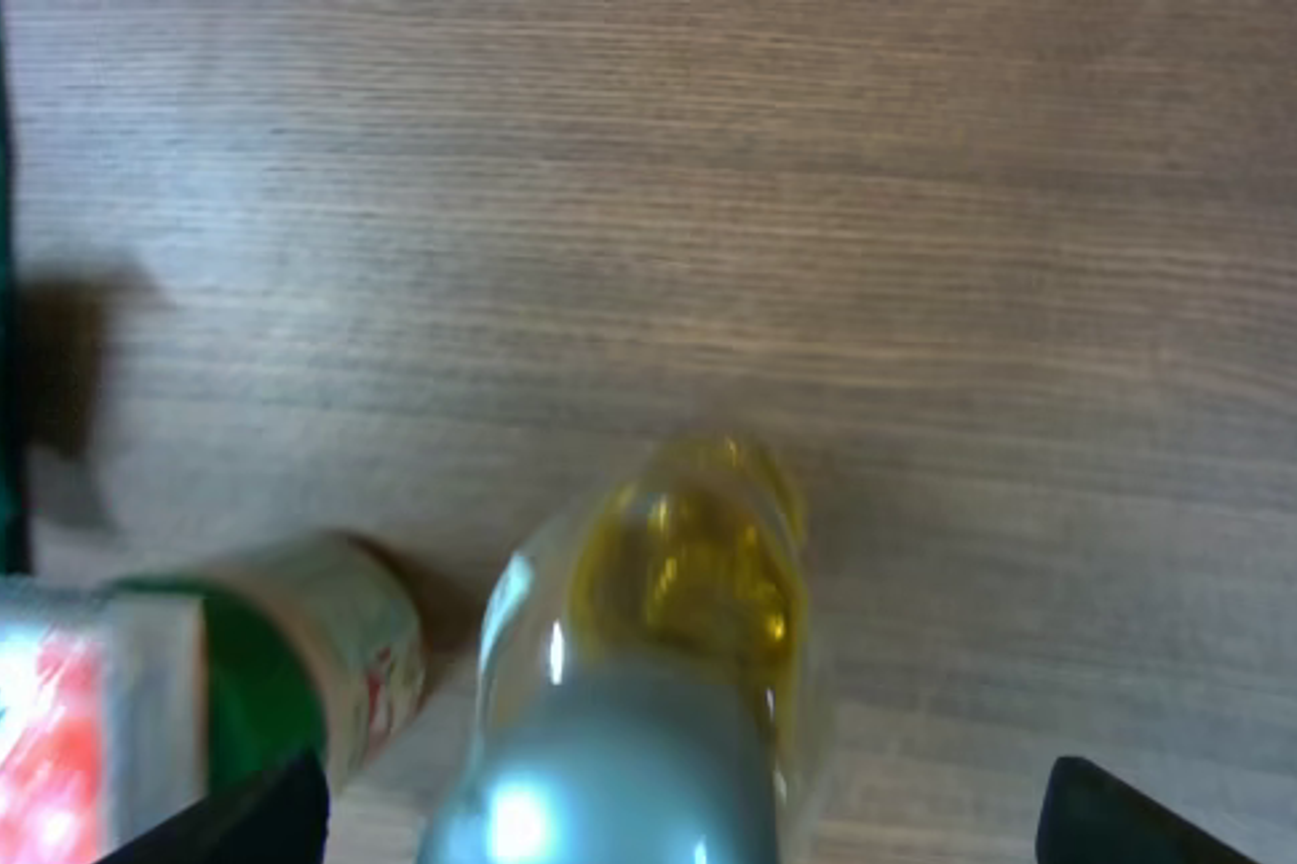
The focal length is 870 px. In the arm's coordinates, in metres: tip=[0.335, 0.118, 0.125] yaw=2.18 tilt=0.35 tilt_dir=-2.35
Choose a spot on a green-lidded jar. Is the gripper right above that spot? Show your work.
Green-lidded jar: pixel (311, 624)
Where the gripper would land: (679, 798)
Gap right in the image: about -0.086 m
Gap up in the image: about -0.005 m (measured parallel to the ground, though from here the point appears above the landing spot)
Image right, in the arm's axes = (cos(yaw), sin(yaw)) = (cos(2.18), sin(2.18)) = (-0.572, 0.820)
Image up, in the arm's axes = (-sin(yaw), cos(yaw)) = (-0.820, -0.572)
Move = gap right * image right + gap up * image up = -0.086 * (-0.572, 0.820) + (-0.005) * (-0.820, -0.572) = (0.053, -0.068) m
New position = tip + move = (0.335, 0.118) + (0.053, -0.068) = (0.388, 0.050) m
Length of the move = sqrt(0.053^2 + (-0.068)^2) = 0.086 m
Lined up (within 0.02 m)? 0.086 >= 0.02, so no
